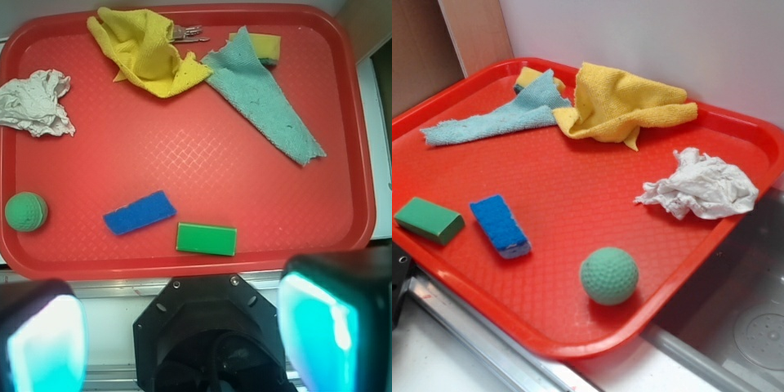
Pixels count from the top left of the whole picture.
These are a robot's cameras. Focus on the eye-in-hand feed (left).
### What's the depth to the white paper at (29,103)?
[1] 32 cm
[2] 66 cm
[1]

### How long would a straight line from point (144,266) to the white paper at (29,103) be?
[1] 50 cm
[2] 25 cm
[2]

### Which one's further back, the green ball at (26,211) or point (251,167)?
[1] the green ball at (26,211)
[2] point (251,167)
[2]

